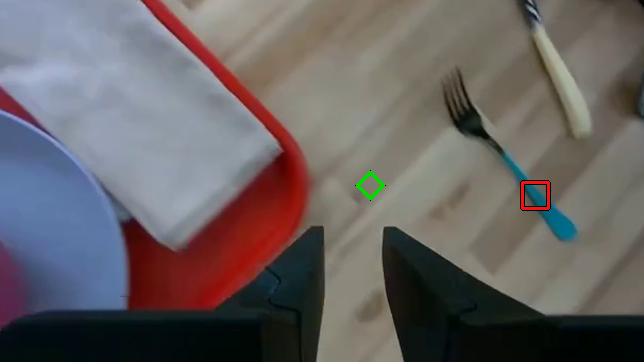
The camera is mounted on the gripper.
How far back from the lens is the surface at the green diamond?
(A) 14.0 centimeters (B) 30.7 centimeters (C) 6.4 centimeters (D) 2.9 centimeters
B
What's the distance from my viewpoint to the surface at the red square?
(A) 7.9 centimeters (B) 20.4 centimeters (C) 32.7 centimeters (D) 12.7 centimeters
C
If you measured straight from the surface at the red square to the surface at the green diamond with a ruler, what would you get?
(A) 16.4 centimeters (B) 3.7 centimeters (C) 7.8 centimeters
A
